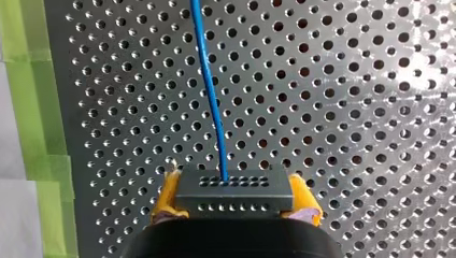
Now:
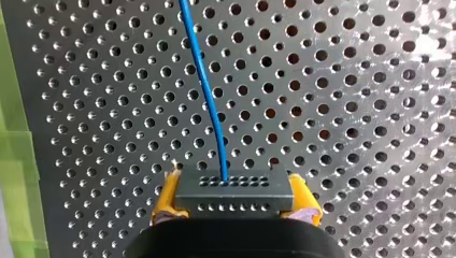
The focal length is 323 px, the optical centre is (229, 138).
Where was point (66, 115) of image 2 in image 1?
[103, 141]
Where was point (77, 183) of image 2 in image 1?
[110, 202]
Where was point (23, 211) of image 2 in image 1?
[58, 227]
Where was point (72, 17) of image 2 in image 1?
[112, 57]
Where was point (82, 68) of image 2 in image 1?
[119, 100]
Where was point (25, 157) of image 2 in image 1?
[63, 179]
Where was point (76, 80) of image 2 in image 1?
[113, 110]
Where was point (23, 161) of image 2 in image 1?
[60, 182]
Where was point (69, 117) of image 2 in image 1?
[105, 143]
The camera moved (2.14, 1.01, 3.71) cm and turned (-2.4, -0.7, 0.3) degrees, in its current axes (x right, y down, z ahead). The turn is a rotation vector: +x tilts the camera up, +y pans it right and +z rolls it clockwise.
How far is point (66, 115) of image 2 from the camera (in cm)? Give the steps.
In image 1: (103, 141)
Lens distortion: small
Corrected for the turn = (103, 141) rotated by (2.4, 0.7, -0.3) degrees = (107, 128)
Disparity in x = 107 − 66 = 41 px
Pixels from centre = 107 − 229 = -122 px
Depth = (focal length × move right − pixels from centre × move ahead) ÷ disparity = (323 × 2.14 − (-122) × 3.71) ÷ 41 = (691.22 − (-452.62)) ÷ 41 = 1143.84 ÷ 41 = 27.9 cm
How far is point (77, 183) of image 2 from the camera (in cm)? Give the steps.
In image 1: (110, 202)
Lens distortion: small
Corrected for the turn = (110, 202) rotated by (2.4, 0.7, -0.3) degrees = (116, 188)
Disparity in x = 116 − 77 = 39 px
Pixels from centre = 116 − 229 = -113 px
Depth = (focal length × move right − pixels from centre × move ahead) ÷ disparity = (323 × 2.14 − (-113) × 3.71) ÷ 39 = (691.22 − (-419.23)) ÷ 39 = 1110.45 ÷ 39 = 28.5 cm
